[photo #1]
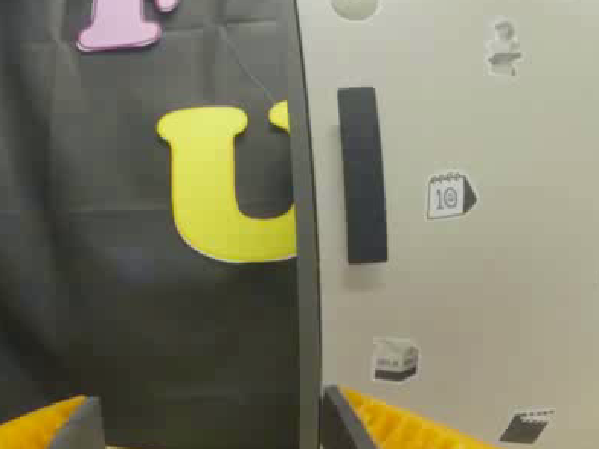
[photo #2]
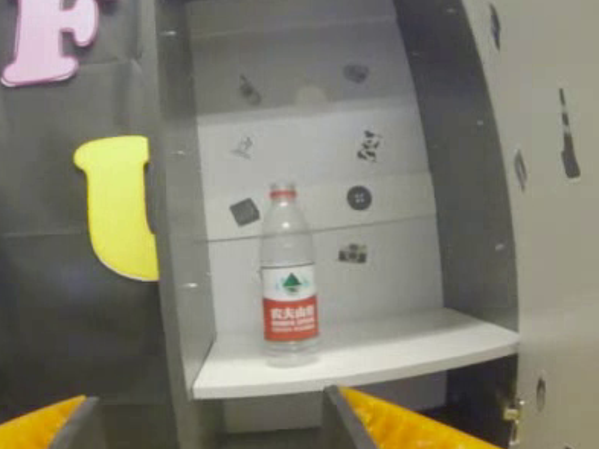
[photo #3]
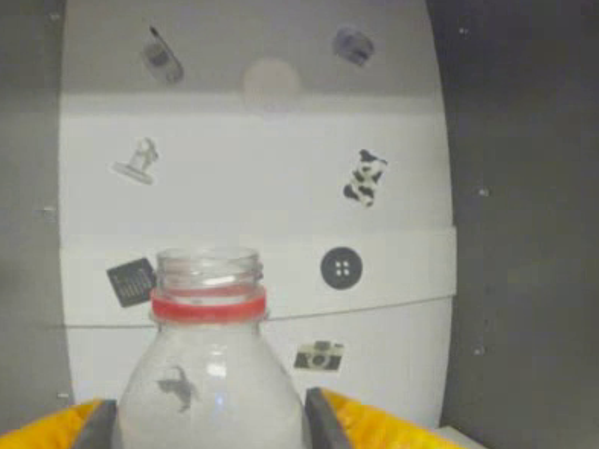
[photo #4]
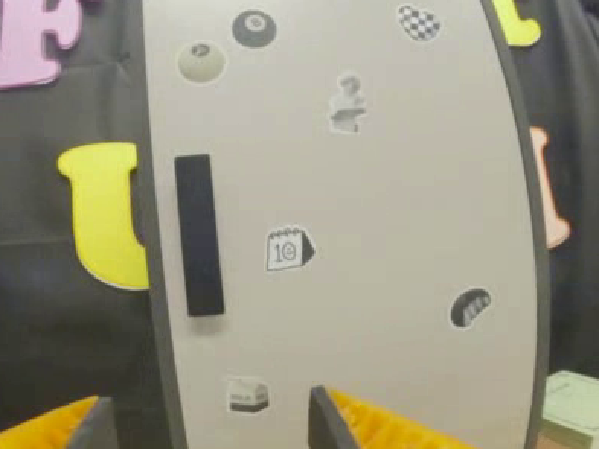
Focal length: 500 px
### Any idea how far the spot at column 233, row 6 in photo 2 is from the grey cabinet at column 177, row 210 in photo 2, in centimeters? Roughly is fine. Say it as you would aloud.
Fifty-one centimetres.

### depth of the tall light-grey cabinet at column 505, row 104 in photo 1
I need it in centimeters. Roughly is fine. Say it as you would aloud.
Thirty-nine centimetres.

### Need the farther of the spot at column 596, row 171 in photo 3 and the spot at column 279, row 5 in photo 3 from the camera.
The spot at column 279, row 5 in photo 3.

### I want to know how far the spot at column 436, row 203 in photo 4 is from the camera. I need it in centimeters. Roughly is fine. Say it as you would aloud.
Forty-nine centimetres.

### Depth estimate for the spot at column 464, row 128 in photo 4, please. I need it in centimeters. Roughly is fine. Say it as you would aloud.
Fifty centimetres.

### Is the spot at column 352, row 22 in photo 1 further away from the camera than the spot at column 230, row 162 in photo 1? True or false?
False.

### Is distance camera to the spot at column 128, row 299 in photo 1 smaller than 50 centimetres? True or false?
False.

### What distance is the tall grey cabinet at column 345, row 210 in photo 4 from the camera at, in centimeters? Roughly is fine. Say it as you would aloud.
Forty-eight centimetres.

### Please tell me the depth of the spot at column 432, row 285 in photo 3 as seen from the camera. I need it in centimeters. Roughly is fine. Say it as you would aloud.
Forty-eight centimetres.

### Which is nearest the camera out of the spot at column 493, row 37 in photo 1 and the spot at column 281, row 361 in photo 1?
The spot at column 493, row 37 in photo 1.

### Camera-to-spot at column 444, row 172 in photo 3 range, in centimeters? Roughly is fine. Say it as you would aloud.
Forty-eight centimetres.

